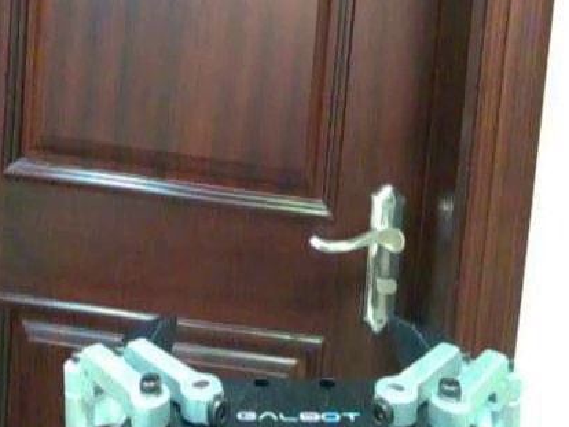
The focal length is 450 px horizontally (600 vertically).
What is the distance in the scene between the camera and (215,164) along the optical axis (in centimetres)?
57.4

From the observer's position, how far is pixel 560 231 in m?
0.507

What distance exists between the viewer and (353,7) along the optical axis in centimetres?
56.8

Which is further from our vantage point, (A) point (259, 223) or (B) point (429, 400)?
(A) point (259, 223)

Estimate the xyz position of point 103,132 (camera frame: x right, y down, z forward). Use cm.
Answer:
(-23.4, -7.9, 56.3)

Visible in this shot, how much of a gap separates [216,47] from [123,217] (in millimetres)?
204

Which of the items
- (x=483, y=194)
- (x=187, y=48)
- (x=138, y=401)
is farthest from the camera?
(x=187, y=48)

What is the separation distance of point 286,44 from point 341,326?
0.283 metres

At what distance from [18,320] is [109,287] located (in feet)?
0.408

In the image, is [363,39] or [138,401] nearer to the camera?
[138,401]

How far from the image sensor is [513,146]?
0.476 meters

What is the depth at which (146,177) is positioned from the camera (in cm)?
57.0

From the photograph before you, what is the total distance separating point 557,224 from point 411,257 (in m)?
0.161

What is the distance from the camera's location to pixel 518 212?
1.571 feet

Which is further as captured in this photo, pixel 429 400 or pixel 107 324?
pixel 107 324

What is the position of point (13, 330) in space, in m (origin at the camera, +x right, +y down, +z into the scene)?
(-0.357, 0.115, 0.576)

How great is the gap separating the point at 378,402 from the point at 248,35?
0.486 m

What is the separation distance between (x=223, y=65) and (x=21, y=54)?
0.851 feet

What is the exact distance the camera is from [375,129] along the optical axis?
581mm

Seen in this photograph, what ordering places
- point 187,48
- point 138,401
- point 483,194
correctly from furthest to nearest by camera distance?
point 187,48 → point 483,194 → point 138,401

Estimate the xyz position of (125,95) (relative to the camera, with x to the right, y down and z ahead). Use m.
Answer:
(-0.205, -0.114, 0.561)

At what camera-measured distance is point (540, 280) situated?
0.510 m

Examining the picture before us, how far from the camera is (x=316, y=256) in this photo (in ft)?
1.931
